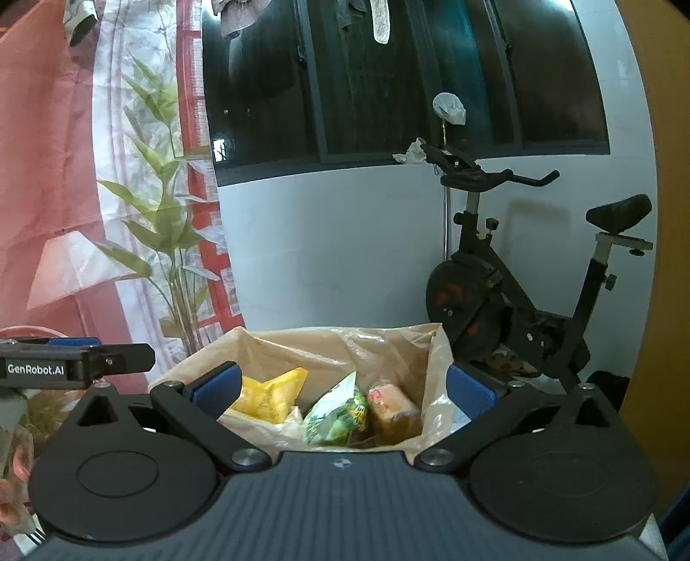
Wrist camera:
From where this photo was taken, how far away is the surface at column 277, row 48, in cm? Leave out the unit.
124.3
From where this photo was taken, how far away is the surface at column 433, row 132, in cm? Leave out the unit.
162.6
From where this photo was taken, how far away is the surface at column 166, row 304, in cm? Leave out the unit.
70.6
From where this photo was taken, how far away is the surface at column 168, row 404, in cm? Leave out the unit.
7.2
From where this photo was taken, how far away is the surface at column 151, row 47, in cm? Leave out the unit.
56.1
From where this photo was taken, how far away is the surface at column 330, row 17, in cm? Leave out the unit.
129.9
